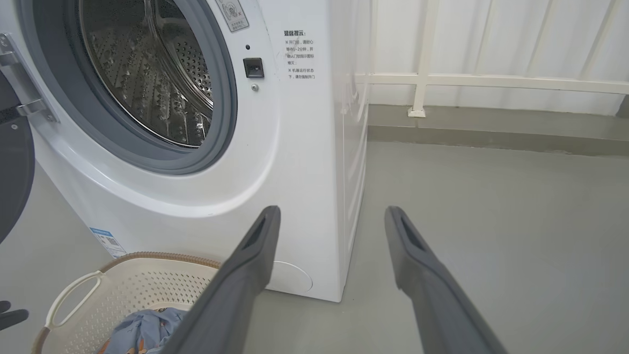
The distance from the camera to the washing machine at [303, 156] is 330 mm.
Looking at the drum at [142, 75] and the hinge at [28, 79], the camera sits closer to the hinge.
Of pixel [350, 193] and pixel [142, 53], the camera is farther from pixel [142, 53].
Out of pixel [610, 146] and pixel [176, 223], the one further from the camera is pixel [610, 146].
